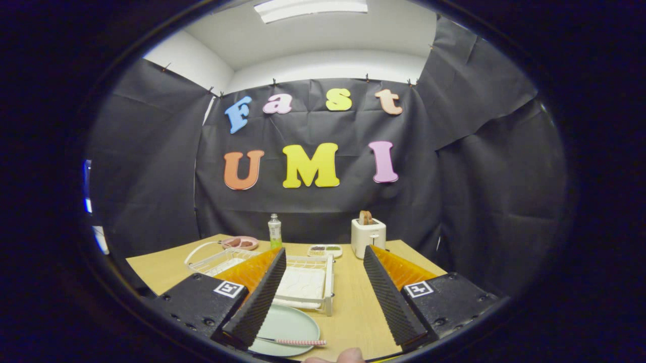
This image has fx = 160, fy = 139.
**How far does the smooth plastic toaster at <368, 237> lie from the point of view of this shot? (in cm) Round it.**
59 cm

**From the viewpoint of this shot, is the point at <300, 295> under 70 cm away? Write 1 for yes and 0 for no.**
1

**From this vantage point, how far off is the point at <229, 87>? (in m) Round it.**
1.02 m

